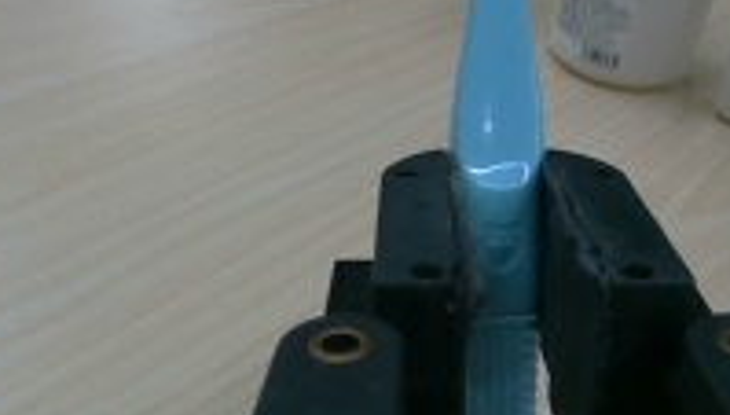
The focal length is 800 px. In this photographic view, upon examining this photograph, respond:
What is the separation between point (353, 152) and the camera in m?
0.315

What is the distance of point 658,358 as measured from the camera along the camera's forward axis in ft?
0.229

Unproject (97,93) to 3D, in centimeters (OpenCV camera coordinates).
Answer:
(-11.0, -4.7, 33.7)

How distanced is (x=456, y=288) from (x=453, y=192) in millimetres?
16

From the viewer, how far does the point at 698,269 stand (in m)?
0.271

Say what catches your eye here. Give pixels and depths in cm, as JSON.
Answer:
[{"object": "toothbrush", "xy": [497, 53], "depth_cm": 8.4}]

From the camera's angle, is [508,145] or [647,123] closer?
[508,145]

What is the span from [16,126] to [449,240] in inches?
11.00

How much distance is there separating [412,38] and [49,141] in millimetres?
179

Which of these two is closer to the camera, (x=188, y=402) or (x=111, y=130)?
(x=188, y=402)

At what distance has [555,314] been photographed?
0.083 m

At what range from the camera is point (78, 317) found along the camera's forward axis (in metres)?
0.241

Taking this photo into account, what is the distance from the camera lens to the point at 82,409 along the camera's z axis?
0.710ft

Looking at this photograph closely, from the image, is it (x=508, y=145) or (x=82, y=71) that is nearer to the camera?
(x=508, y=145)

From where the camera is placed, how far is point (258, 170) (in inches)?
11.87

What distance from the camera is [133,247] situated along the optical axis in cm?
26.6

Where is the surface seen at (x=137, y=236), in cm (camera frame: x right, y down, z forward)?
(-7.4, 0.9, 27.0)

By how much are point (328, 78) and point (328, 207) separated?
9.3 centimetres
